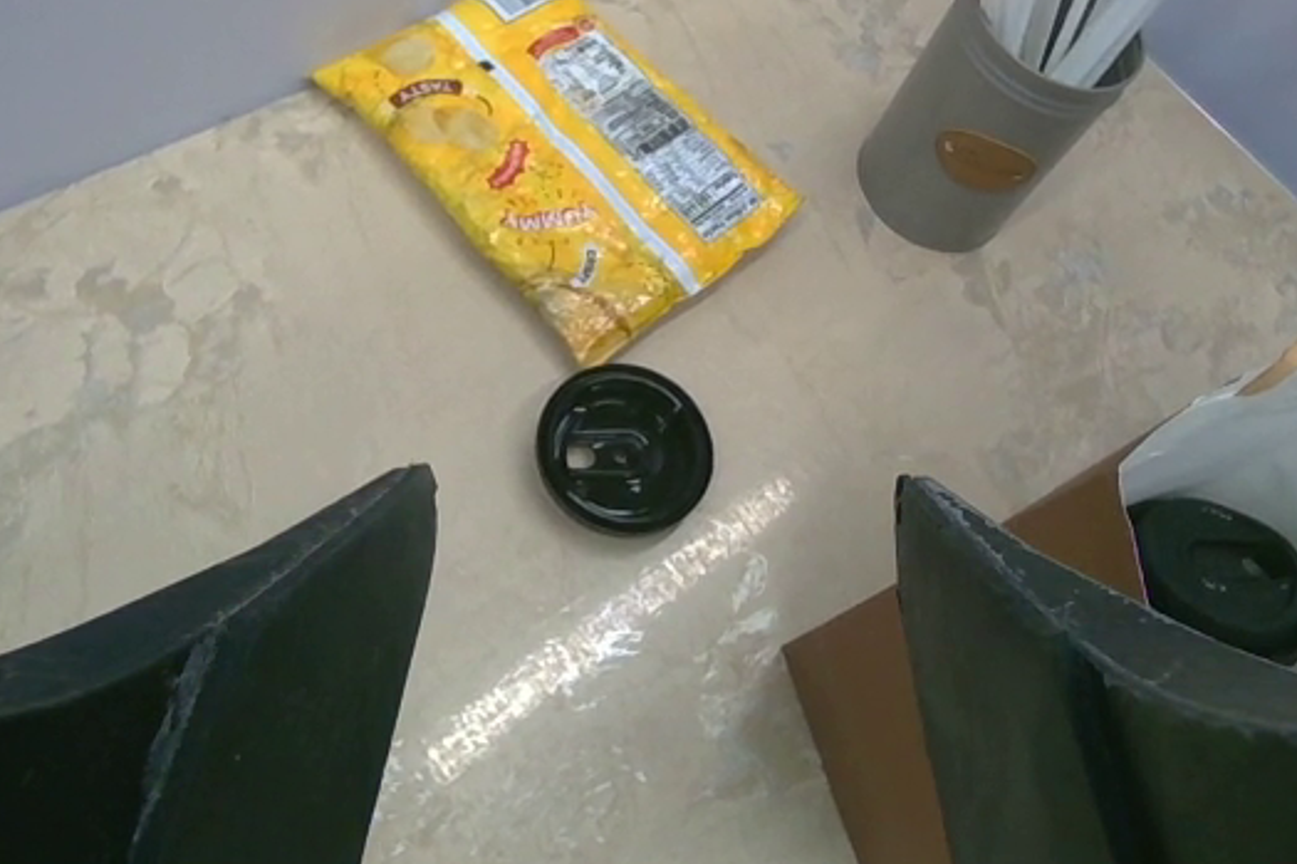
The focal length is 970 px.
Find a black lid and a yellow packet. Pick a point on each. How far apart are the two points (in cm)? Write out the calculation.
Black lid: pixel (624, 439), depth ~ 49.3 cm
Yellow packet: pixel (575, 164), depth ~ 54.3 cm
Gap across the image ~ 15.2 cm
Depth gap = 54.3 - 49.3 = 5.0 cm
Distance = sqrt(gap across the image**2 + depth gap**2) = sqrt(15.2**2 + 5.0**2) = 16.0 cm
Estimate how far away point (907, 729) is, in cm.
37.2
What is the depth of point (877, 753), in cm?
40.0
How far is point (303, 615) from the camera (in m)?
0.099
